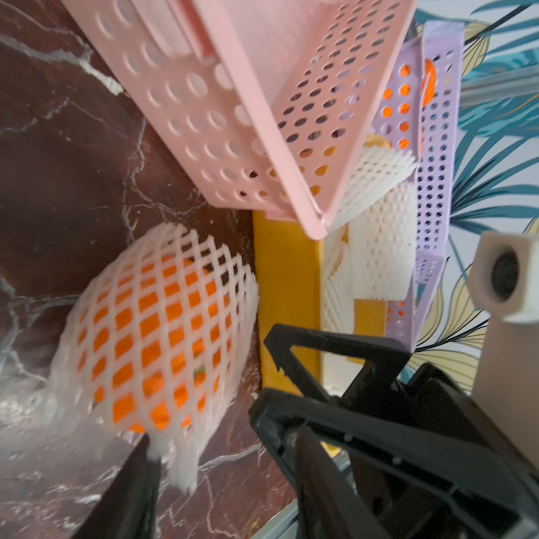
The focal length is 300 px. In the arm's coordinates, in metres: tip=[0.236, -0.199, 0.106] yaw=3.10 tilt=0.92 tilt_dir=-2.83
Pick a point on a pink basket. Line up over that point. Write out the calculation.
Pink basket: at (253, 81)
Spot straight below the gripper: (196, 420)
Error right in the picture ≈ 0.023 m
Error up in the picture ≈ 0.104 m
Picture right, in the arm's axes = (cos(yaw), sin(yaw)) = (cos(3.10), sin(3.10)) = (-0.999, 0.042)
Picture up, in the arm's axes = (-sin(yaw), cos(yaw)) = (-0.042, -0.999)
Move = error right · picture right + error up · picture up = 0.023 · (-0.999, 0.042) + 0.104 · (-0.042, -0.999) = (-0.027, -0.103) m
New position = tip + move = (0.236, -0.199) + (-0.027, -0.103) = (0.209, -0.302) m
Distance to move = √((-0.027)² + (-0.103)²) = 0.106 m
Lined up before the move (within 0.02 m)? 0.106 ≥ 0.02, so no
